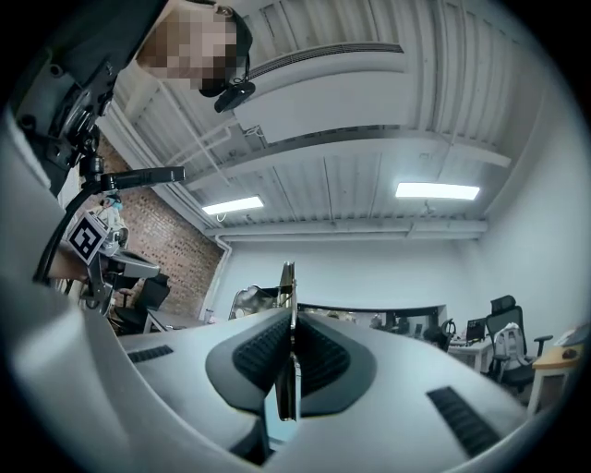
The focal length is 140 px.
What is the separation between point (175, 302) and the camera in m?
1.954

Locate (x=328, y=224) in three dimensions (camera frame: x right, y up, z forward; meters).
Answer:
(0.497, 0.164, 2.034)

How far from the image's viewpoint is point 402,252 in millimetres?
2087

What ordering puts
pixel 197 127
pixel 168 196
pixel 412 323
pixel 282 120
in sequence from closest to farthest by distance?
pixel 282 120
pixel 197 127
pixel 412 323
pixel 168 196

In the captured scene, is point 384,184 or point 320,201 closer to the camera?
point 384,184

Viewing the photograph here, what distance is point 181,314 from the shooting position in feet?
6.561

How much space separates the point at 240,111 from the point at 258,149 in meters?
0.614

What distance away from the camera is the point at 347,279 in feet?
7.192

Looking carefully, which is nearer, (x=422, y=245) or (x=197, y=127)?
(x=197, y=127)

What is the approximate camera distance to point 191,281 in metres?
2.353

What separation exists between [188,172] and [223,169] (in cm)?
105.0

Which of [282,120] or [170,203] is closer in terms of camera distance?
[282,120]

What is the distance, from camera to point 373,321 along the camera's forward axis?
1.876m

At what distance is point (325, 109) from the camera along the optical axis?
909mm

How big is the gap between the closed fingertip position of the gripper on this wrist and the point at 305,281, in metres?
2.415

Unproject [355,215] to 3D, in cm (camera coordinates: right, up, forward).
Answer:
(108.4, 34.9, 237.5)

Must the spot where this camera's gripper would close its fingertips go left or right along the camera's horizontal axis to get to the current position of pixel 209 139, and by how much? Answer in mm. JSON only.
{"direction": "left", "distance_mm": 1149}

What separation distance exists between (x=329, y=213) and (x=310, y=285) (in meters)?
1.313

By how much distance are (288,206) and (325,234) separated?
834mm

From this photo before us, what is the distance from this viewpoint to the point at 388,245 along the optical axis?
2.239 metres

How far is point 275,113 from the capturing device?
98.6cm

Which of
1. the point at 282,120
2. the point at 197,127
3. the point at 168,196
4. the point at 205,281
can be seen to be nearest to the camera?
the point at 282,120

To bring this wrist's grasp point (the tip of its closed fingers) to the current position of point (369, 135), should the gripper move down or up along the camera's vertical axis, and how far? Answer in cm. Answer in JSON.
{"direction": "up", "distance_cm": 103.4}

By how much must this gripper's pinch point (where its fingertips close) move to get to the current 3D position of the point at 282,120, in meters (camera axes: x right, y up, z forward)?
(-0.110, 1.087, 0.934)

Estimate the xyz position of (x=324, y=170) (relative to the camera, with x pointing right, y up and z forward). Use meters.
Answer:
(0.397, 0.869, 1.743)

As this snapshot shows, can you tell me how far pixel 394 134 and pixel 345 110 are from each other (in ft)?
1.911

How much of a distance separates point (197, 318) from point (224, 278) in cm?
106.6
